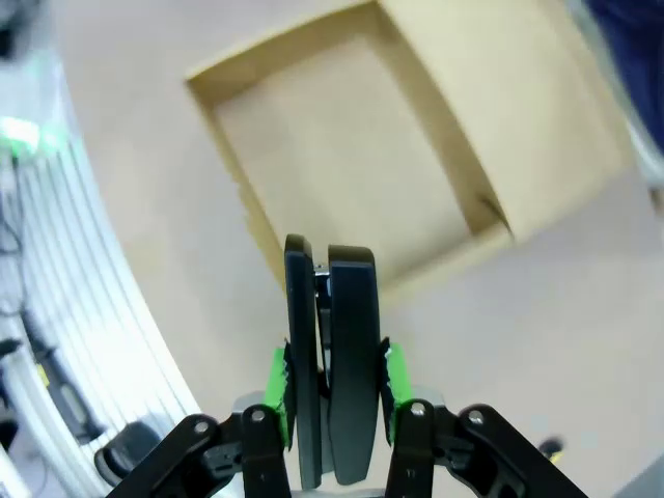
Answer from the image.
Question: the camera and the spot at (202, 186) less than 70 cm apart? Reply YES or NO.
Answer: YES

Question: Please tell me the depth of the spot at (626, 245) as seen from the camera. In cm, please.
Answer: 35.9 cm

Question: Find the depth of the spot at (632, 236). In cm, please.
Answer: 35.8 cm

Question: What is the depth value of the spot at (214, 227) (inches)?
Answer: 14.5 in

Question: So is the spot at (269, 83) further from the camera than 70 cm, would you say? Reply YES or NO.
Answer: NO

